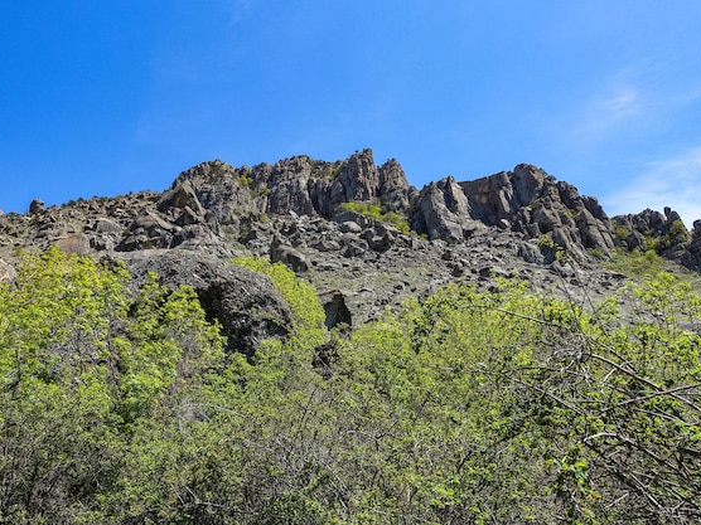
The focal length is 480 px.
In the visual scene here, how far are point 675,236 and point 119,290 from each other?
86269 millimetres

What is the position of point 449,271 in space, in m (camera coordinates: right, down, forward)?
(11.45, 1.03, 56.64)

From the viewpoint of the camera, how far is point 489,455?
236 inches

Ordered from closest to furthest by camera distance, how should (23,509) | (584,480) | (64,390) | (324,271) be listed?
(584,480) < (23,509) < (64,390) < (324,271)

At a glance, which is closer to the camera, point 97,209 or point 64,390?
point 64,390

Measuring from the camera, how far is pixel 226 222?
221 ft

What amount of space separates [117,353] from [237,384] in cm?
304

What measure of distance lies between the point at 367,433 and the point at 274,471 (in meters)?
1.46

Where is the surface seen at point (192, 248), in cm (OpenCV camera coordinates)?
(-1426, -124, 4319)

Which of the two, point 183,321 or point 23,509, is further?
point 183,321

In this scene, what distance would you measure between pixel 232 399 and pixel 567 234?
7335 centimetres

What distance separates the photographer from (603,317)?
22.9 feet

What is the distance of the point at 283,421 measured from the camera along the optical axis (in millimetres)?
8044

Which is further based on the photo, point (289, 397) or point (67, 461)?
point (289, 397)

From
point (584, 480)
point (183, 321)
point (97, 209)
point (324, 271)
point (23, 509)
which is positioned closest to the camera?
point (584, 480)

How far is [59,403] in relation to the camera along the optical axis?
24.7 feet

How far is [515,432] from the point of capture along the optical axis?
15.4 ft

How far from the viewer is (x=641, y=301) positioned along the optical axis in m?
8.01

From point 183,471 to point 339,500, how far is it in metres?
2.56

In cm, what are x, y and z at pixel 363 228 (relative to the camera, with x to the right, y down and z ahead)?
(183, -478, 6829)

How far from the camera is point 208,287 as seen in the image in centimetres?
1741

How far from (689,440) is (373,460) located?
12.8 feet

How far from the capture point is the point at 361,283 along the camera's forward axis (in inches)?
1910
